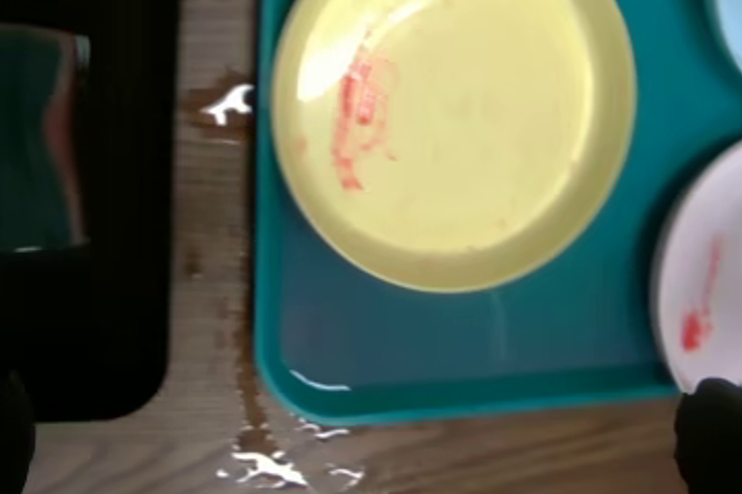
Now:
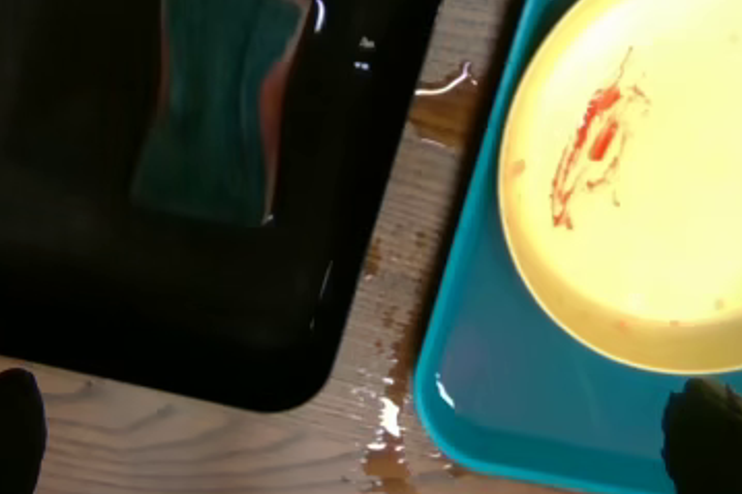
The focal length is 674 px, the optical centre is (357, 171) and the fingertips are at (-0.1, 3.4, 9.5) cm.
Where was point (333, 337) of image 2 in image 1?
[166, 334]
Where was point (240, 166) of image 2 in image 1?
[37, 195]
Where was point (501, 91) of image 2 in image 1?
[261, 81]
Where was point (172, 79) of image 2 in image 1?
out of view
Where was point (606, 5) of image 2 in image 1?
out of view
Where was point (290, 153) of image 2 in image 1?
[88, 177]
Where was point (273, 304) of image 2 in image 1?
[104, 318]
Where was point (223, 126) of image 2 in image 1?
[12, 163]
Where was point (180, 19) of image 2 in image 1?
out of view
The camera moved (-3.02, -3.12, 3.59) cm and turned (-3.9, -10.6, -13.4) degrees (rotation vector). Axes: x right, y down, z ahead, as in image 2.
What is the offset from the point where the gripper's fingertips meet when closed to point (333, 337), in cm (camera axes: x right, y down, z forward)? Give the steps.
Match in image 1: (166, 334)
Lens distortion: small
With the camera's turn undone = (166, 334) rotated by (3.9, 10.6, 13.4) degrees = (270, 249)
Parallax in y = 249 - 337 = -88 px
Pixels from centre = 249 - 171 = 78 px
Depth = (focal length · move down - pixels from centre · move ahead) / parallax = (674 · (-3.12) - 78 · 3.59) / (-88) = (-2102.88 - 280.02) / (-88) = -2382.9 / (-88) = 27.1 cm
Right of the camera = (x - centre x) · depth / focal length = (333 - 357) · 27.1 / 674 = -1.0 cm
Down from the camera = (y - centre y) · depth / focal length = (337 - 171) · 27.1 / 674 = 6.7 cm
From the fingertips = (right, down, depth) - fingertips = (-1.0, 6.7, 27.1) - (-0.1, 3.4, 9.5) = (-0.9, 3.3, 17.6) cm
Would the fingertips close on that exact spot? no
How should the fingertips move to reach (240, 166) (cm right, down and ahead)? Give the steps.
Match in image 1: (37, 195)
Lens distortion: small
With the camera's turn undone = (37, 195) rotated by (3.9, 10.6, 13.4) degrees = (185, 93)
Parallax in y = 93 - 166 = -73 px
Pixels from centre = 93 - 171 = -78 px
Depth = (focal length · move down - pixels from centre · move ahead) / parallax = (674 · (-3.12) - (-78) · 3.59) / (-73) = (-2102.88 - (-280.02)) / (-73) = -1822.86 / (-73) = 25.0 cm
Right of the camera = (x - centre x) · depth / focal length = (240 - 357) · 25.0 / 674 = -4.3 cm
Down from the camera = (y - centre y) · depth / focal length = (166 - 171) · 25.0 / 674 = -0.2 cm
From the fingertips = (right, down, depth) - fingertips = (-4.3, -0.2, 25.0) - (-0.1, 3.4, 9.5) = (-4.2, -3.6, 15.5) cm
Would the fingertips close on that exact spot? no
